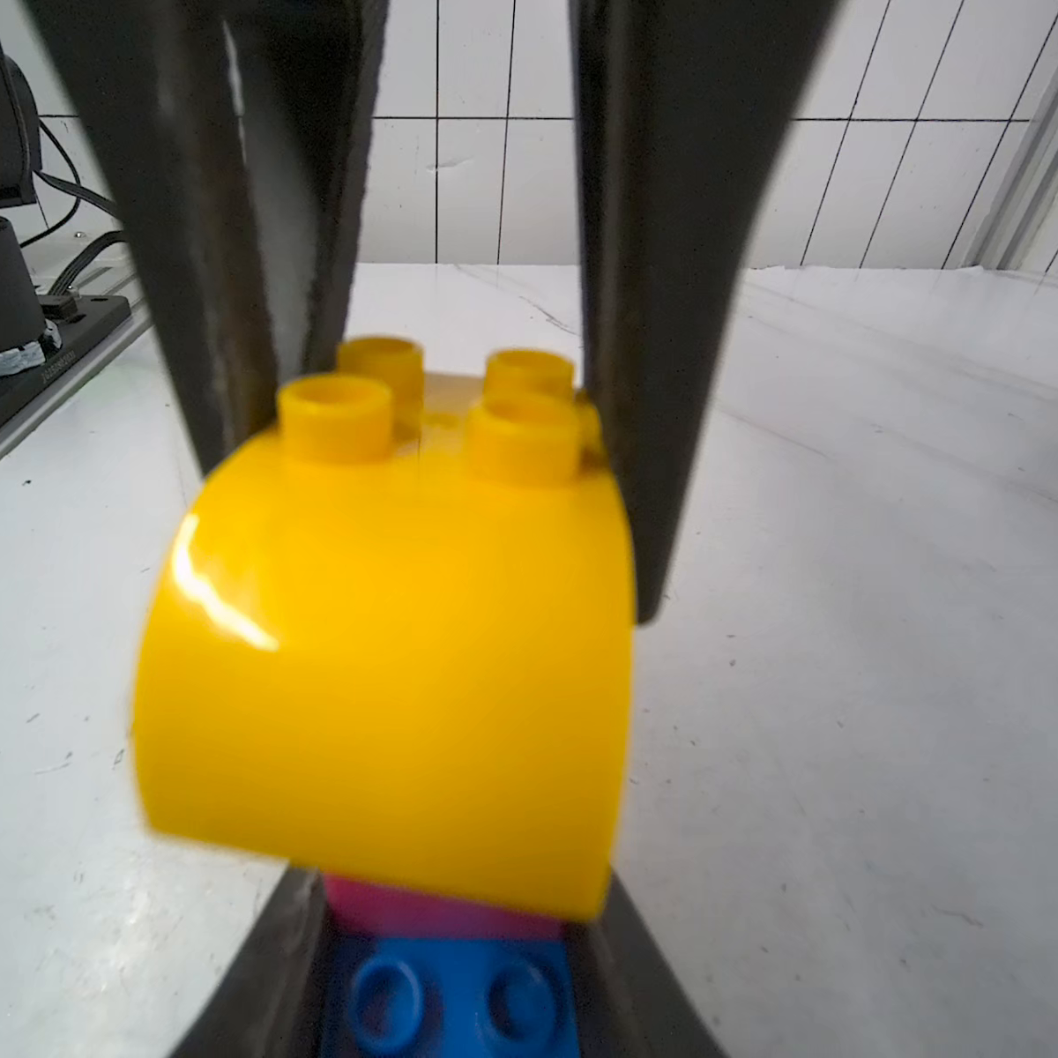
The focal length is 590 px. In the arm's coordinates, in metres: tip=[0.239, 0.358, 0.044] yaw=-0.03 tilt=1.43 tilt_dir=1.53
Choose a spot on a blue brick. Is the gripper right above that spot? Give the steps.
Blue brick: pixel (444, 999)
Going straight down, the gripper lands at: (447, 867)
Gap right in the image ≈ -0.001 m
Gap up in the image ≈ -0.022 m
Image right, in the arm's axes = (cos(yaw), sin(yaw)) = (cos(-0.03), sin(-0.03)) = (1.000, -0.030)
Image up, in the arm's axes = (-sin(yaw), cos(yaw)) = (0.030, 1.000)
Move = gap right × image right + gap up × image up = -0.001 × (1.000, -0.030) + (-0.022) × (0.030, 1.000) = (-0.002, -0.022) m
Goal = tip + move = (0.239, 0.358) + (-0.002, -0.022) = (0.237, 0.336) m
Length of the move = √((-0.002)² + (-0.022)²) = 0.022 m
Lined up (within 0.02 m)? 0.022 ≥ 0.02, so no
